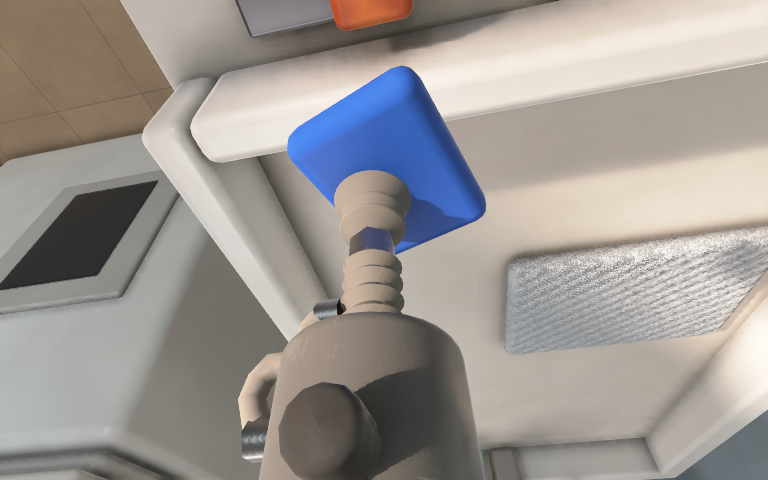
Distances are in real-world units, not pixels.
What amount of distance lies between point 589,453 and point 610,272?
32.67 inches

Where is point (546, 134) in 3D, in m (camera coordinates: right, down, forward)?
(0.163, -0.106, 0.387)

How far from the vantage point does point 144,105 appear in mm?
1306

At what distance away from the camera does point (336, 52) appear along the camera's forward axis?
1.042 ft

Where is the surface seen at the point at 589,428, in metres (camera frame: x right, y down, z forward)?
(0.537, 0.493, 1.006)

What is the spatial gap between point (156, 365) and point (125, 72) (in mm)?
1019

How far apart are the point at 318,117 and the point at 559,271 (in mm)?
466

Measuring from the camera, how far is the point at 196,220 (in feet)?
3.02

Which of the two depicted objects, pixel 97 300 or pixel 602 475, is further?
pixel 602 475

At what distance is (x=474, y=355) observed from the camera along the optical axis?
0.71 m

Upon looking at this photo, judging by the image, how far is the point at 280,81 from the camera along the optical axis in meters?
0.30

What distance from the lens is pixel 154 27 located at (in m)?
0.31

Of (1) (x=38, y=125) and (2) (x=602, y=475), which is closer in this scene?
(2) (x=602, y=475)

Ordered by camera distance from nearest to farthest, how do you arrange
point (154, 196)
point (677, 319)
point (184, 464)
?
point (677, 319)
point (184, 464)
point (154, 196)

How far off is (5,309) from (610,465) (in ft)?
4.91

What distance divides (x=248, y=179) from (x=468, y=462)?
0.36 meters

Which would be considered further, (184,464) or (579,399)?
(579,399)

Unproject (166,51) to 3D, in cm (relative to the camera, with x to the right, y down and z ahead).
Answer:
(-18.4, -15.9, 32.5)

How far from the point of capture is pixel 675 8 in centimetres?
25.2

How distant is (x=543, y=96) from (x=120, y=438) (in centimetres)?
74.3

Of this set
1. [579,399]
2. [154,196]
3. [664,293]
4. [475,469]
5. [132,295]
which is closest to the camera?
[475,469]

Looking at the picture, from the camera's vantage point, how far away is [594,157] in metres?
0.41

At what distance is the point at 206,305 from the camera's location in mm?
858
